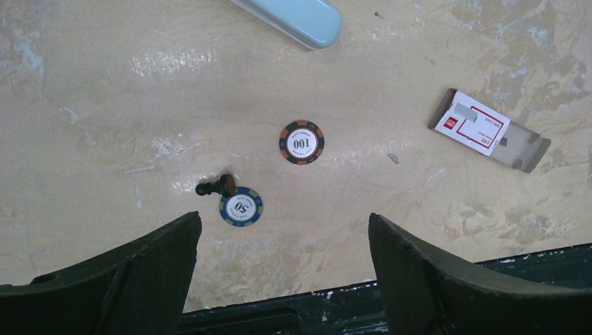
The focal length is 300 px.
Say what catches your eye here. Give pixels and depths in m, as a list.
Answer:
- small black peg [215,186]: 0.257 m

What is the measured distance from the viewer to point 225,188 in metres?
0.253

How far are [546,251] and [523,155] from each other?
142mm

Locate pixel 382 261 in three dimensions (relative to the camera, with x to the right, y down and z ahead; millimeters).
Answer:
(34, 38, 123)

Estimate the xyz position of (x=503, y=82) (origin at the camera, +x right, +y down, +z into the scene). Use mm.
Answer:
(188, -81, 275)

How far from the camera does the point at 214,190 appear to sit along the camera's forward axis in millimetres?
258

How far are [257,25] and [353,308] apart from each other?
0.991ft

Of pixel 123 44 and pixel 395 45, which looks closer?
pixel 123 44

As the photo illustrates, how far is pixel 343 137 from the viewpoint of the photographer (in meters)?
0.271

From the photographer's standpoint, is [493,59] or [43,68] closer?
[43,68]

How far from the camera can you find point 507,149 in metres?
0.296

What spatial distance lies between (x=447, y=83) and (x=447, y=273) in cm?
23.9

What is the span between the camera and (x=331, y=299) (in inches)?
12.93

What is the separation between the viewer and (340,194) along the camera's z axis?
29.0 cm

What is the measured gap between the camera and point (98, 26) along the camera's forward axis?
0.711 ft

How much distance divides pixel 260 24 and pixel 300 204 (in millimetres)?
159

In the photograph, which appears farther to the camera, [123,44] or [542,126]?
[542,126]

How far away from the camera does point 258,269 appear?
1.002 ft
